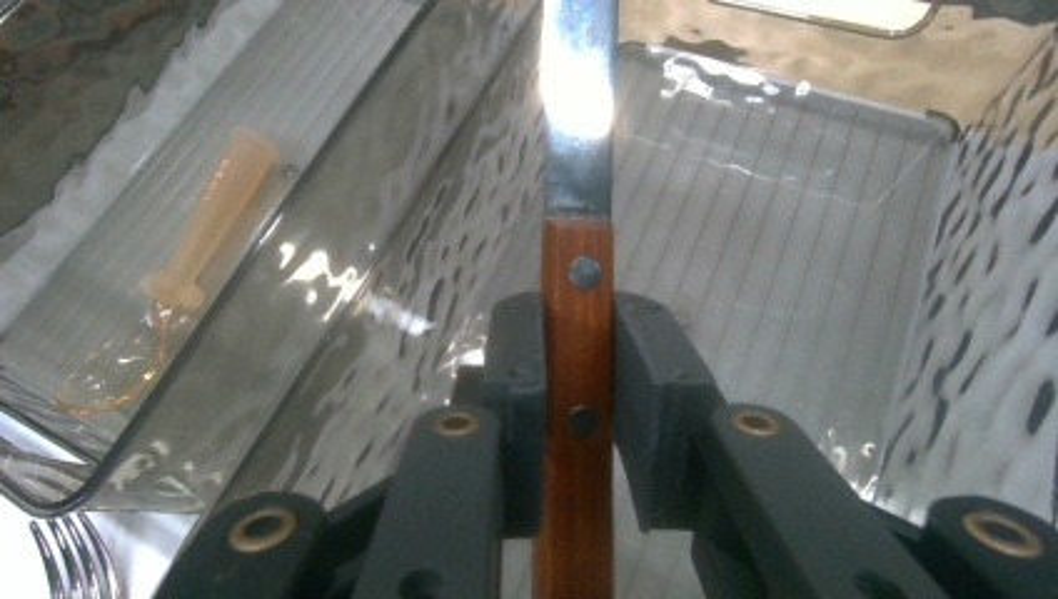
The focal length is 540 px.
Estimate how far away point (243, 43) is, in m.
0.284
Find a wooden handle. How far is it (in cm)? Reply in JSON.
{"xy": [230, 190], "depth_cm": 23.0}
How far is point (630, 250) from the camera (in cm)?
21.5
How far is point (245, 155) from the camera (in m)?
0.234
